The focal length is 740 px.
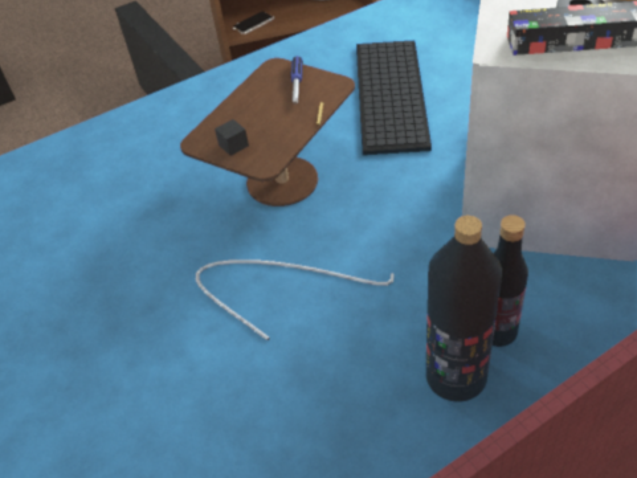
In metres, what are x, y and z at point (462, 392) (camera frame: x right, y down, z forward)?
(0.197, 0.210, 0.999)

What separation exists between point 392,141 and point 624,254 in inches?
18.34

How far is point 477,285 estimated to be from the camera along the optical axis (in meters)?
0.842

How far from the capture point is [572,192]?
1.075m

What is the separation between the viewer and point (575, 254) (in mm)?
1170

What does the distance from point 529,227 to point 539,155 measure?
5.87 inches

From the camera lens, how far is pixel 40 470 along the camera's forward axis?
3.326ft

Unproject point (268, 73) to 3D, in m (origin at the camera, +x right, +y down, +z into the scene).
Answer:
(-0.088, -0.292, 1.313)

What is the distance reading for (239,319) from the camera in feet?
3.777

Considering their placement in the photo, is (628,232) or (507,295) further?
(628,232)

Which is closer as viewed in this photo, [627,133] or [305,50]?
[627,133]

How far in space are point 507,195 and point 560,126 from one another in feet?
0.495

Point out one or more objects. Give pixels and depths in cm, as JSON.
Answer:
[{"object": "box", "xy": [584, 27], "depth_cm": 92.8}, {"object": "cube", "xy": [232, 137], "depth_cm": 114.9}, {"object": "bottle", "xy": [510, 281], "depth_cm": 96.5}]

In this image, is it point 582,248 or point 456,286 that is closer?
point 456,286

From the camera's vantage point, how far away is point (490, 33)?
3.275 ft

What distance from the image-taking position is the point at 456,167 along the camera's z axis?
4.388ft

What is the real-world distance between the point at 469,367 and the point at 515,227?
193 mm

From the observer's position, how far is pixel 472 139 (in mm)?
1049
